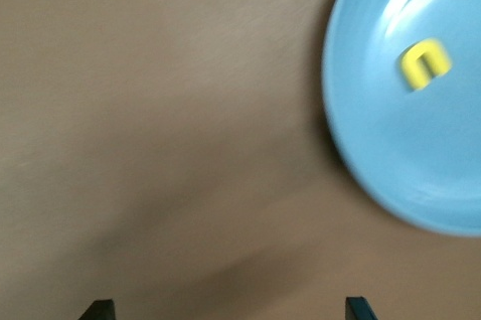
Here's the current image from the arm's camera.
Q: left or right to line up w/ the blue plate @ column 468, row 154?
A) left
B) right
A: B
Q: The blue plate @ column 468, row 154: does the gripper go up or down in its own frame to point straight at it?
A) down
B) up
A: B
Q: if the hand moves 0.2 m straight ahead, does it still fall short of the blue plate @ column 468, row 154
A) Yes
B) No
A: B
